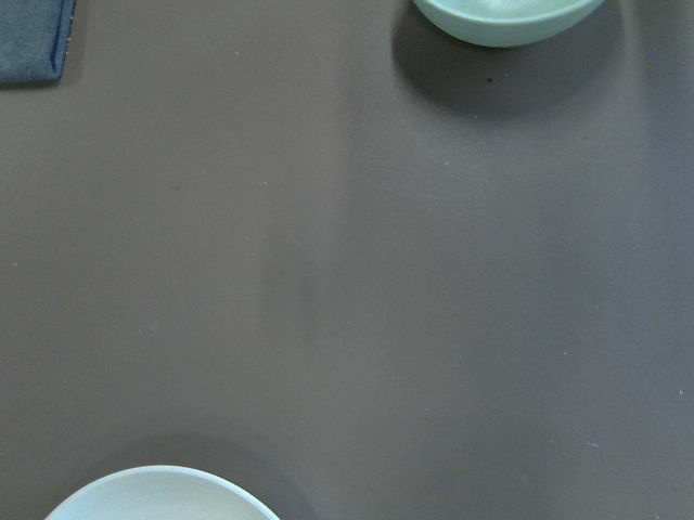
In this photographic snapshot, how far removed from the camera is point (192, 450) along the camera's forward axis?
0.966 feet

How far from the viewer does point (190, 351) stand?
0.306 m

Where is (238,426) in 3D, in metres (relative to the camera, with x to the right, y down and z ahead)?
(-0.064, 0.098, 0.292)

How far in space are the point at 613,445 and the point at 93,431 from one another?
11.67 inches

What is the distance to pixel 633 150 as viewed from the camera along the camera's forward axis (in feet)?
0.908

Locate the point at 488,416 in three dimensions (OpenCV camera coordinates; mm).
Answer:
(74, 84, 266)

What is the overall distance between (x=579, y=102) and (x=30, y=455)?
0.397m

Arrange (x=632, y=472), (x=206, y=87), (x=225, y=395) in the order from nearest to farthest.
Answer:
(x=632, y=472) → (x=225, y=395) → (x=206, y=87)

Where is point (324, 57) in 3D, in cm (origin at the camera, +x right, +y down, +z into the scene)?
(-1.5, -13.0, 32.5)

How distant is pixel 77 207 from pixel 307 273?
171mm

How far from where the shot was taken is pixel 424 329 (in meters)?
0.281

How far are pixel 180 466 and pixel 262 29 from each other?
0.930 ft

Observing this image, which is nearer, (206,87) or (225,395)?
(225,395)

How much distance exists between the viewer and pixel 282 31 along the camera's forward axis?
335mm

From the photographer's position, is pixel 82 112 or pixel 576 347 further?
pixel 82 112

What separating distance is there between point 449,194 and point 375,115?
0.069 metres

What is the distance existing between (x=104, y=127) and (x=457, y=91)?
241mm

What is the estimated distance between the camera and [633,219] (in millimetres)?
270

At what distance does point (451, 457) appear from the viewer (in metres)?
0.266

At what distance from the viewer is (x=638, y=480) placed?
9.72 inches

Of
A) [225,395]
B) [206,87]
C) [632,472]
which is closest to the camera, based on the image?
[632,472]

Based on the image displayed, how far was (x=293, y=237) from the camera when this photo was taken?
0.307 metres
